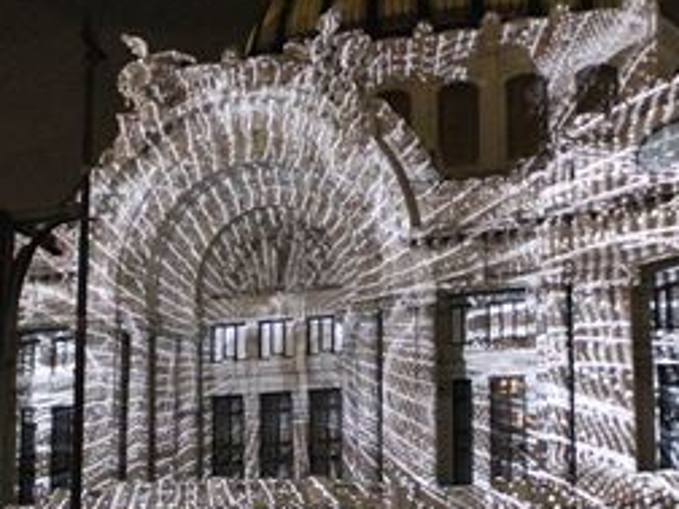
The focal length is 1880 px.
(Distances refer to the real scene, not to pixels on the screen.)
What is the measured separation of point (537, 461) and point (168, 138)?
12.7 meters

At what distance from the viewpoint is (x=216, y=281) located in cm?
4929

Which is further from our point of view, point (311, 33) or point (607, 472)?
point (311, 33)

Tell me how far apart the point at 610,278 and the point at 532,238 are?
2.33 m

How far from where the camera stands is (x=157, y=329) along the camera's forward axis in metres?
48.4

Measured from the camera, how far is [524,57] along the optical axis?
163 feet

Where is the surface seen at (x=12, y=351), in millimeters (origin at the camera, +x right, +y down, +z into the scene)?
(-2864, 849, 16487)

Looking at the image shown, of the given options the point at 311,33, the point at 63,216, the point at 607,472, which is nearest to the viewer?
the point at 63,216

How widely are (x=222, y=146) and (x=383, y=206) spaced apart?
15.3 feet

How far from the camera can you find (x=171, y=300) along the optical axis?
48820 mm

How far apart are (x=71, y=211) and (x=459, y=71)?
32674 millimetres

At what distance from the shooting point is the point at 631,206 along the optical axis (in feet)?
139

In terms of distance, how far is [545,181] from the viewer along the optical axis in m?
44.1

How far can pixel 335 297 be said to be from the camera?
155 ft

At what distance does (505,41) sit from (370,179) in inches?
255

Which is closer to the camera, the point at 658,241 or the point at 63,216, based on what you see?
the point at 63,216

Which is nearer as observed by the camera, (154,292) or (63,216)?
(63,216)

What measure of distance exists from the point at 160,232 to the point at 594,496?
13636 mm

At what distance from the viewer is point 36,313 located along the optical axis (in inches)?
1947

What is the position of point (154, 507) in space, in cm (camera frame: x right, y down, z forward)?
(-431, 592, 4389)

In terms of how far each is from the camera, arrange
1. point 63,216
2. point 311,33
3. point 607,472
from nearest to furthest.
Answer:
point 63,216 < point 607,472 < point 311,33

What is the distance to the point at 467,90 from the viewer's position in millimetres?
50645

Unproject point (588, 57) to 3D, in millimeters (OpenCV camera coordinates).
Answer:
(6394, -5044, 48344)
